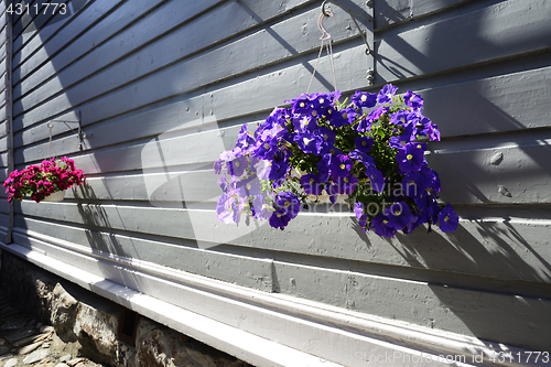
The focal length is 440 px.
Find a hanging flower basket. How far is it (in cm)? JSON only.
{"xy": [337, 162], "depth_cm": 92.1}
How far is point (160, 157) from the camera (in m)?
1.85
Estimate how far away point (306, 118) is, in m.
0.96
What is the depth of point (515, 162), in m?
1.00
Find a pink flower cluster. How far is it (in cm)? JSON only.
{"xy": [43, 179], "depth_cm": 218.7}
